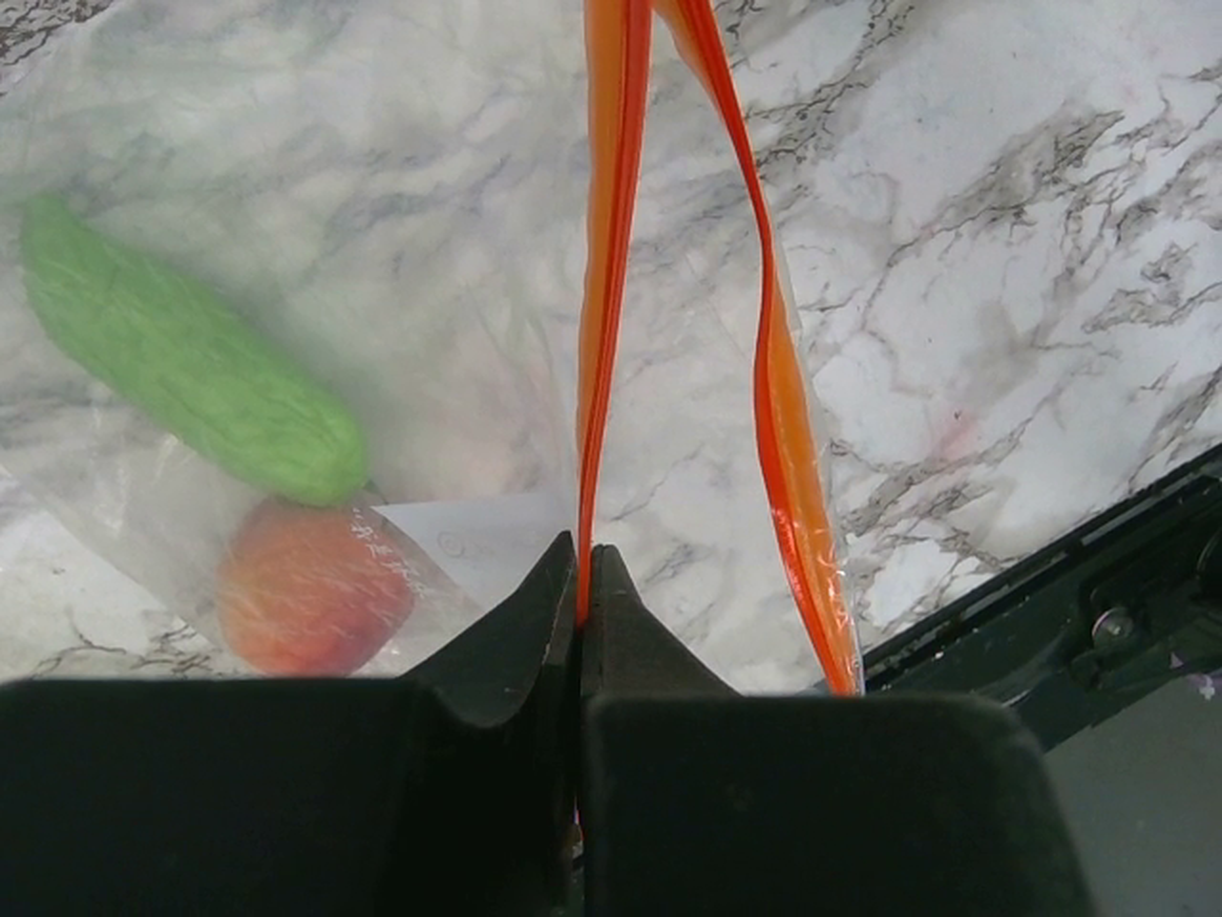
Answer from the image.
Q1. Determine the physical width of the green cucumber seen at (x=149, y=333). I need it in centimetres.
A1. roughly 4.9 centimetres

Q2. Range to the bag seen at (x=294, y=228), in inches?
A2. roughly 10.5 inches

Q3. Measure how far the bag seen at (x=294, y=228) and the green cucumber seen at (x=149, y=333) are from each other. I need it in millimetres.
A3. roughly 62 millimetres

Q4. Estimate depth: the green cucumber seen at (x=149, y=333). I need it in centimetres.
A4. roughly 25.8 centimetres

